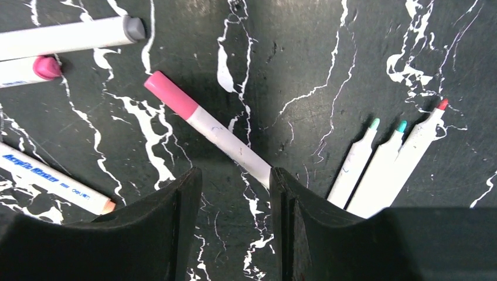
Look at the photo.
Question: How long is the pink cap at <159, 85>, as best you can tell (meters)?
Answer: 0.030 metres.

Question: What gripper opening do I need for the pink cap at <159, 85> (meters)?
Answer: 0.012 metres.

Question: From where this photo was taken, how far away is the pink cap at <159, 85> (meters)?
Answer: 0.140 metres.

